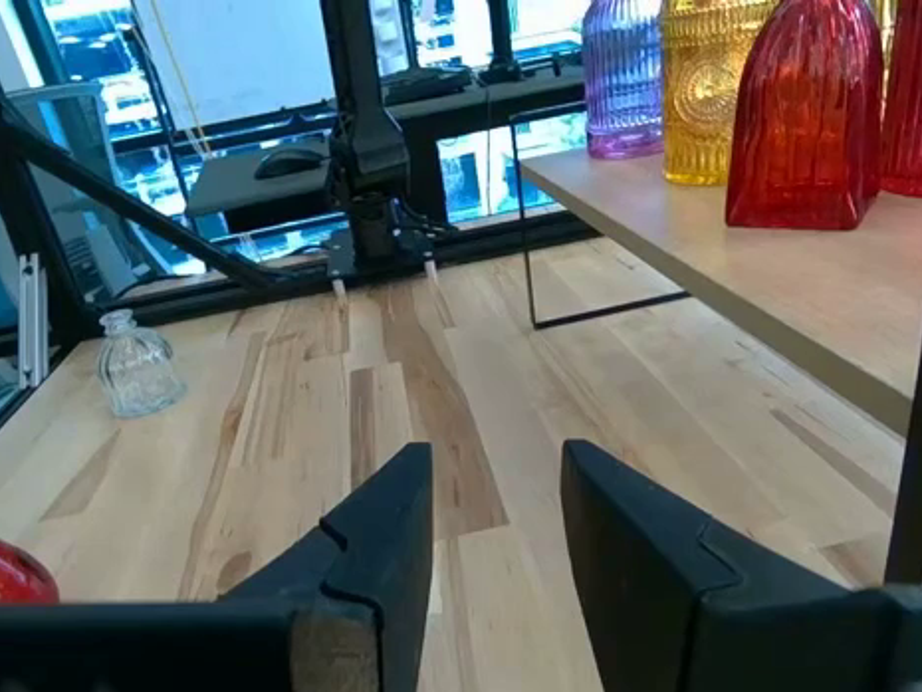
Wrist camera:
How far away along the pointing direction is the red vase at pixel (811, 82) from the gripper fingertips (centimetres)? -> 17.3 cm ahead.
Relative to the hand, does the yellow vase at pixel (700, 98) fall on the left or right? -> Right.
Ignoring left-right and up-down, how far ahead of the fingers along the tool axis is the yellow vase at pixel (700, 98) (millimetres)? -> I'd say 274 mm.
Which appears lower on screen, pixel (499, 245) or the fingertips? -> The fingertips are lower in the photo.
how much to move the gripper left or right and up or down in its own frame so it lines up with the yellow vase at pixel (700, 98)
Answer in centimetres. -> Move the gripper 12.9 cm to the right and 6.6 cm up.
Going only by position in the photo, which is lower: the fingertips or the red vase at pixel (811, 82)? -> In the photo, the fingertips appear lower than the red vase at pixel (811, 82).
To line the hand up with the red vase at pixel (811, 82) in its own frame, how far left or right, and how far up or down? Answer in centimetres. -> In the gripper's own frame, pointing the fingers straight at the red vase at pixel (811, 82) calls for a shift of 13.3 cm to the right and 6.9 cm up.
